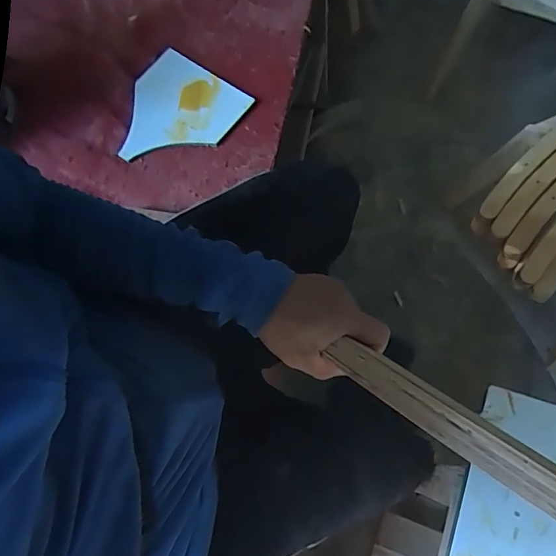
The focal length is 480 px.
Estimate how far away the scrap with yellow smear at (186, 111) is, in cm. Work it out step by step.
Opposite edges: (189, 59), (126, 162)
Actual size ~ 18.8 cm
Apparent size = sqrt((189 - 126)**2 + (162 - 59)**2) = 121 px
Depth = focal length * actual size / apparent size = 480 * 18.8 / 121 = 74.6 cm
